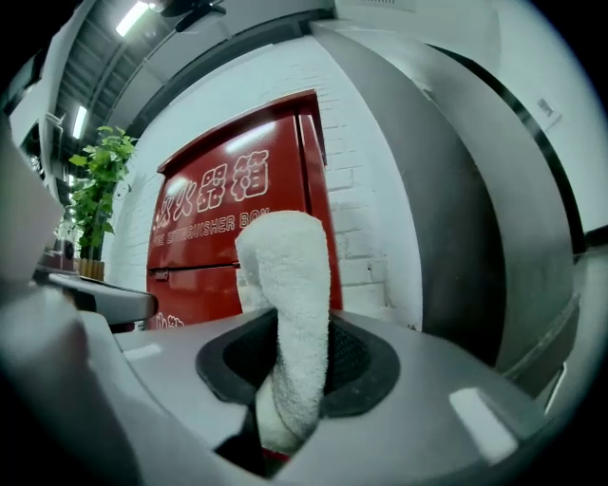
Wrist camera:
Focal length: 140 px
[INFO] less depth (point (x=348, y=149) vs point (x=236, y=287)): point (x=236, y=287)
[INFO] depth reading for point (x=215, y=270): 5.7 inches
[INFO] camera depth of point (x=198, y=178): 7.3 inches
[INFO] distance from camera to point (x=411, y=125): 7.8 inches
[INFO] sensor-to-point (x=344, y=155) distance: 15.5 inches
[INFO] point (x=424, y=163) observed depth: 8.0 inches
